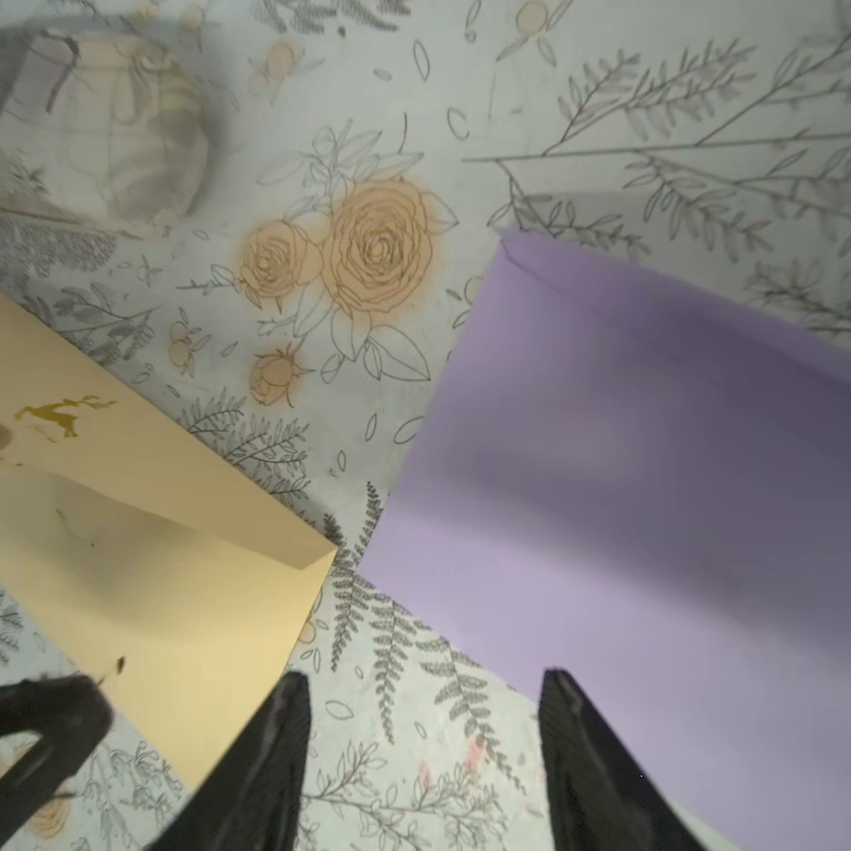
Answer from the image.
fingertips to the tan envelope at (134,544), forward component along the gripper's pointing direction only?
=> 89 mm
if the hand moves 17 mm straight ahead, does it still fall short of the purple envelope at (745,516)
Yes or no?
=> yes
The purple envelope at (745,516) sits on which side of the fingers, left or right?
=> right
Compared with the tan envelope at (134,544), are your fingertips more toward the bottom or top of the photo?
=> bottom
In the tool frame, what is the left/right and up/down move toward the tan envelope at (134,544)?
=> left by 119 mm, then down by 39 mm
